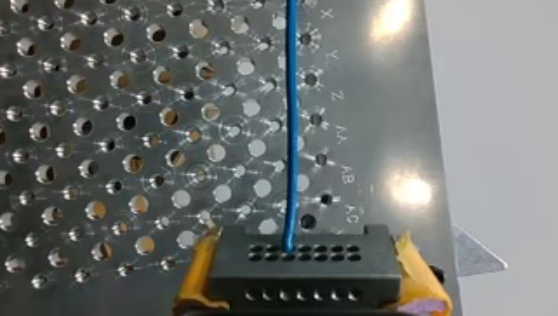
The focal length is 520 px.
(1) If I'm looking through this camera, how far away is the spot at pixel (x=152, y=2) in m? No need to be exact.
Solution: 0.26 m
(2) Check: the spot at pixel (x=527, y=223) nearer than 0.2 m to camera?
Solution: nope
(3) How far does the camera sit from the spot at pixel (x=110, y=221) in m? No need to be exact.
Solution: 0.25 m
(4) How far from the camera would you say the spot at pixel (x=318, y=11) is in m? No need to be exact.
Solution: 0.26 m
